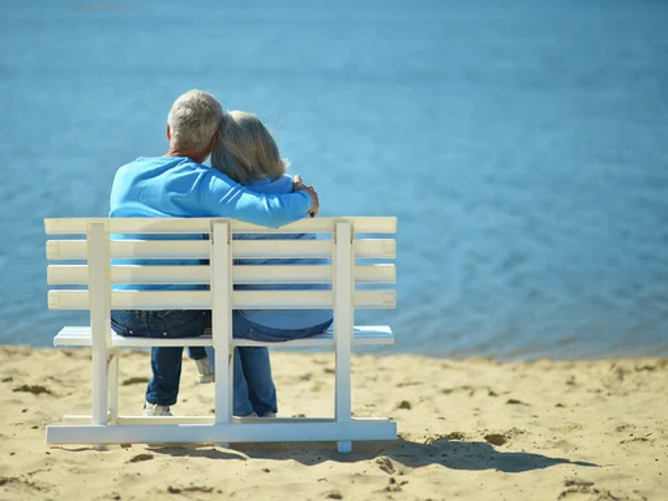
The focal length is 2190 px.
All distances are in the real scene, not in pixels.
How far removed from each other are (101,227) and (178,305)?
0.44 m

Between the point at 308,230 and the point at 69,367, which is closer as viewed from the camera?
the point at 308,230

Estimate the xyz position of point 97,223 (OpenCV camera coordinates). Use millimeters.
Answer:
(-884, -100, 8156)

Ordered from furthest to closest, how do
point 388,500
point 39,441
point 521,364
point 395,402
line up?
1. point 521,364
2. point 395,402
3. point 39,441
4. point 388,500

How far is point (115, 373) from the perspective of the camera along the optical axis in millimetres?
9085

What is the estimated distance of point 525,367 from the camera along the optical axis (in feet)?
46.5

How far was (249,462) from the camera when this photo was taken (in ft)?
26.7

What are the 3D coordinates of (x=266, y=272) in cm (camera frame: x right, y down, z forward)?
(-26, 8, 839)

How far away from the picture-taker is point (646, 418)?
416 inches

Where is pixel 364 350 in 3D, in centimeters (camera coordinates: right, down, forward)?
(21, 69, 1523)

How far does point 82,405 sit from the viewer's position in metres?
11.3

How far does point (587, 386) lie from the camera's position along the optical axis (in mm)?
12467

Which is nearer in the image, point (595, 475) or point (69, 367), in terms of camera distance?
point (595, 475)

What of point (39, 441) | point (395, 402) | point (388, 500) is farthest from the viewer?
point (395, 402)

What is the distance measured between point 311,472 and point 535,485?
2.71ft

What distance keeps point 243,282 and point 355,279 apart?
44 cm

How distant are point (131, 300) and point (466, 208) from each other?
1669 centimetres

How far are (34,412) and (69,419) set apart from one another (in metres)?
1.36

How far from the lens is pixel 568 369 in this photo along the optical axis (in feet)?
45.5

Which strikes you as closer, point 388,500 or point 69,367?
point 388,500

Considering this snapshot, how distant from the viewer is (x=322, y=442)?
350 inches

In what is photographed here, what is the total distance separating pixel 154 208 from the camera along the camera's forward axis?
855 cm

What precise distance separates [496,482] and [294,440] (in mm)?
958
